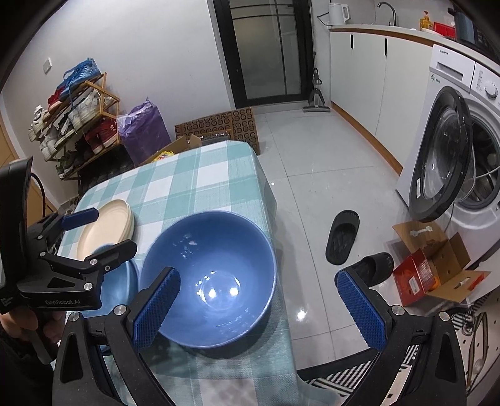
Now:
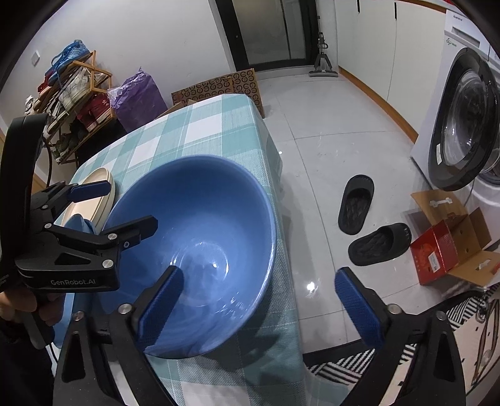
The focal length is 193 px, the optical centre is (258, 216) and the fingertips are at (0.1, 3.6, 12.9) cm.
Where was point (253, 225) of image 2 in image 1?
[258, 262]
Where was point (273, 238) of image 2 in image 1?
[275, 273]
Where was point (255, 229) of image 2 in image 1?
[260, 264]
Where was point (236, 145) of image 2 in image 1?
[241, 194]
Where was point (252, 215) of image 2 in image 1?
[257, 254]
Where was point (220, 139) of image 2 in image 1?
[228, 187]
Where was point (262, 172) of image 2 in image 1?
[262, 219]
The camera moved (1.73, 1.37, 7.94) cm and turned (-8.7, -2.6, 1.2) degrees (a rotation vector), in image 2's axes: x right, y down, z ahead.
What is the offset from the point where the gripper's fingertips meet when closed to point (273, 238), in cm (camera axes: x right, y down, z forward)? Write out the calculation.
Same point in image 1: (275, 273)
Lens distortion: small
Corrected for the turn = (275, 273) rotated by (8.7, 2.6, -1.2) degrees = (284, 242)
Parallax in x = 284 − 273 = 11 px
Pixels from centre = 284 − 258 = 26 px
Depth = (focal length × move right − pixels from centre × move ahead) ÷ parallax = (193 × 1.73 − 26 × 7.94) ÷ 11 = (333.89 − 206.44) ÷ 11 = 127.45 ÷ 11 = 11.6 cm
Right of the camera = (x − centre x) × depth ÷ focal length = (273 − 258) × 11.6 ÷ 193 = 0.9 cm
Down from the camera = (y − centre y) × depth ÷ focal length = (238 − 216) × 11.6 ÷ 193 = 1.3 cm
Offset = (right, down, depth) − fingertips = (0.9, 1.3, 11.6) − (0.1, 3.6, 12.9) = (0.8, -2.3, -1.3) cm
Between the fingers? no
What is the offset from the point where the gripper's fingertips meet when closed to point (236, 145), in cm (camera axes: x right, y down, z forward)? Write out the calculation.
Same point in image 1: (241, 194)
Lens distortion: too large to triangulate
Depth ≈ 29.3 cm
Right of the camera ≈ -3.6 cm
Down from the camera ≈ -11.4 cm
Offset = (right, down, depth) − fingertips = (-3.6, -11.4, 29.3) − (0.1, 3.6, 12.9) = (-3.7, -15.0, 16.4) cm
Between the fingers? no
